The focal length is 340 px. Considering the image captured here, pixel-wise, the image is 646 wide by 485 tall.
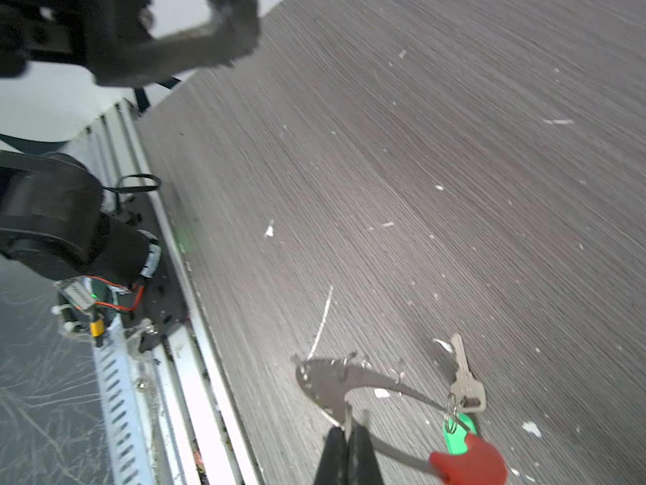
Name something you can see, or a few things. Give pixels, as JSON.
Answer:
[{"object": "red sleeve", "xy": [469, 467]}, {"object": "small split ring", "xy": [450, 410]}]

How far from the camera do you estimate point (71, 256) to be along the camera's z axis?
1.022 ft

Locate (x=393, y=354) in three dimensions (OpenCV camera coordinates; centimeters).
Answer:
(5.8, 8.6, 27.0)

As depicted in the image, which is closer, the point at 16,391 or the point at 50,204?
the point at 50,204

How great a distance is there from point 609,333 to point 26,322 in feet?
2.01

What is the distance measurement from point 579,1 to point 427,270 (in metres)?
0.31

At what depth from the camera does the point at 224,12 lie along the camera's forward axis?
10.5cm

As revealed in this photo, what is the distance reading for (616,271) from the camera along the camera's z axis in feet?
0.76

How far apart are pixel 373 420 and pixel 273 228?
0.20 m

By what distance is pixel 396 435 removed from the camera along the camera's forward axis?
0.809ft

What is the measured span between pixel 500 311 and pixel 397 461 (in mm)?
130

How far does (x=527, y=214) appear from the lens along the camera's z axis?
27.1 cm

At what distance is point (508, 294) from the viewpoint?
0.25 metres

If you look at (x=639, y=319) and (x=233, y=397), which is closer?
(x=639, y=319)

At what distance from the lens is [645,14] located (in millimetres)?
299

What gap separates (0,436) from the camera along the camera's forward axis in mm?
390

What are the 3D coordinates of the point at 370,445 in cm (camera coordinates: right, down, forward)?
(1.2, 4.7, 8.3)

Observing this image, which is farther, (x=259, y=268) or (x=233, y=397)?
(x=259, y=268)
